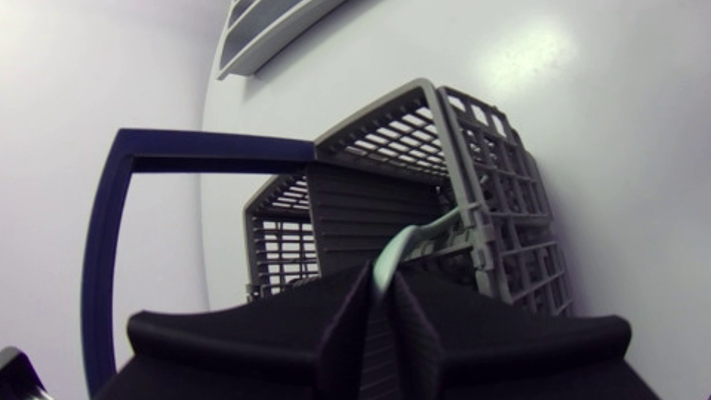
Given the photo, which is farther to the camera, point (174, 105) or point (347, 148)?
point (174, 105)

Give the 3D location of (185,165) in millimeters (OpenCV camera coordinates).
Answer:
(-63, -12, 113)

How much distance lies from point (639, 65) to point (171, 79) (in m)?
0.898

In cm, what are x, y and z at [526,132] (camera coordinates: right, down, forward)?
(10.9, -4.2, 19.2)

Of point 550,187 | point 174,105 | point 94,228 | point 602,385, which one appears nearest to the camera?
point 602,385

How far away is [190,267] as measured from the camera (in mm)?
617

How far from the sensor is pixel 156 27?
28.46 inches

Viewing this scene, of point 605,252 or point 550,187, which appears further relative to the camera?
point 550,187

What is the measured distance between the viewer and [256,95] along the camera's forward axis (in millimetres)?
492

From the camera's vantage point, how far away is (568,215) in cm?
17.0

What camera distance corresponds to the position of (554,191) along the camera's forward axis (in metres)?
0.177

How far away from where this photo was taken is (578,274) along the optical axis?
0.161m

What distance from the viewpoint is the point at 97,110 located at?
56.4 cm

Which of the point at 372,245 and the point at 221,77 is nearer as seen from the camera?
the point at 372,245

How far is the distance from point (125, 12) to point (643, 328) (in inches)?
44.47

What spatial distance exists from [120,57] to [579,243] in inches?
36.93

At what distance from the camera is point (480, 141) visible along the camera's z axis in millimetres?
116

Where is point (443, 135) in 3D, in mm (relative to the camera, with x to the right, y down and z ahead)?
(28, -20, 103)

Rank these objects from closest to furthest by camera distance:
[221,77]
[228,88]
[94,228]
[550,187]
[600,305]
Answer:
[94,228] < [600,305] < [550,187] < [221,77] < [228,88]

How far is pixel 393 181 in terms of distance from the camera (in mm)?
192

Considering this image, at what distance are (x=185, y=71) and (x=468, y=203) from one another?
88.6cm

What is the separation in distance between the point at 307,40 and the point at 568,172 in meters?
0.351

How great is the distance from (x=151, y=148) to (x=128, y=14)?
0.935 m
